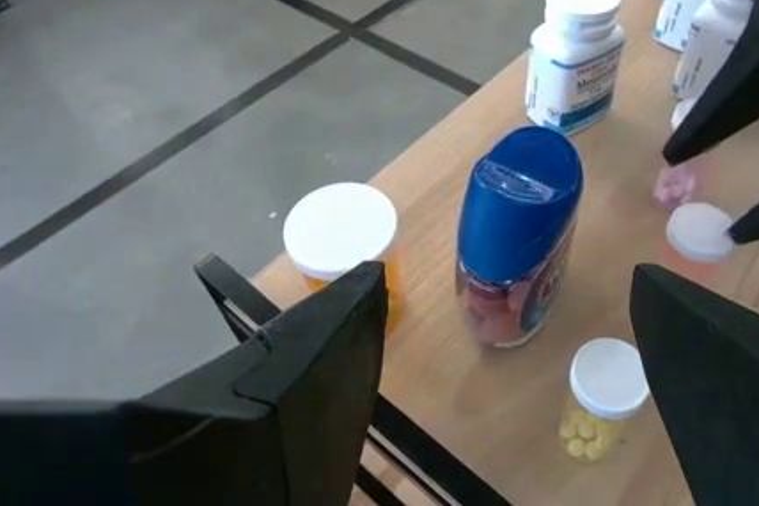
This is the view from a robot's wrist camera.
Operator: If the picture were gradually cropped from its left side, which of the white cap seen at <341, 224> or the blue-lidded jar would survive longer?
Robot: the blue-lidded jar
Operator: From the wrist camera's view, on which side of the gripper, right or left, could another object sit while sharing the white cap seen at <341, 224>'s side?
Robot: left
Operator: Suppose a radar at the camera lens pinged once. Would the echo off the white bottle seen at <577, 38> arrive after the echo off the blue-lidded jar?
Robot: yes
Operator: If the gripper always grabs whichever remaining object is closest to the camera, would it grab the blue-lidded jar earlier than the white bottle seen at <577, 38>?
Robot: yes
